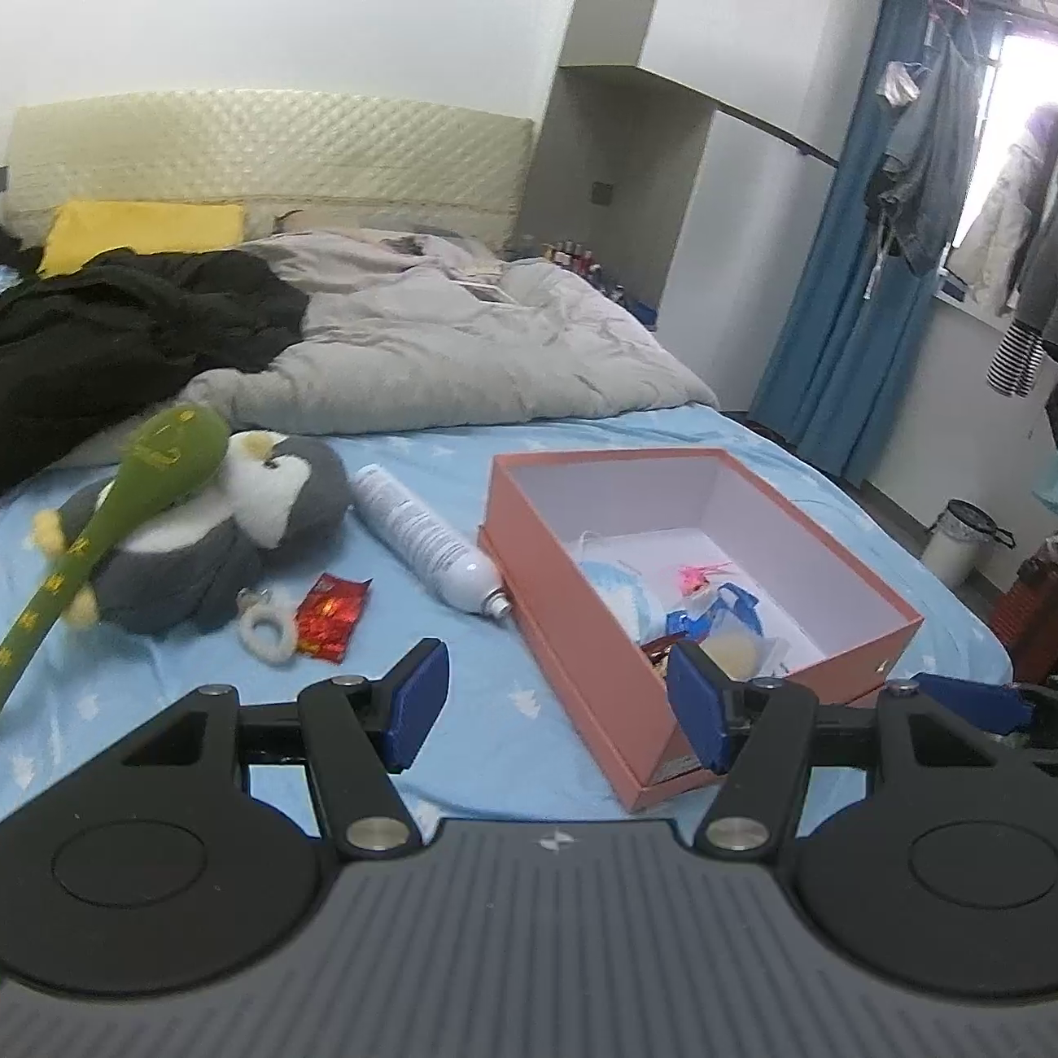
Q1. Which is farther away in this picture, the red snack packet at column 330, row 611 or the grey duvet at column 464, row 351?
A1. The grey duvet is more distant.

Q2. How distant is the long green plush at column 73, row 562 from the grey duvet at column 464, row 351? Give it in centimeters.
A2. About 61.4 cm, straight-line.

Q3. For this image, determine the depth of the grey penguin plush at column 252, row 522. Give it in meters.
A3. About 0.493 m from the camera.

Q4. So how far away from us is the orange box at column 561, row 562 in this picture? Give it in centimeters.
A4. 48.0 cm.

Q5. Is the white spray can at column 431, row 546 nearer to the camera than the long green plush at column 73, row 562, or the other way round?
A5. Closer: the long green plush

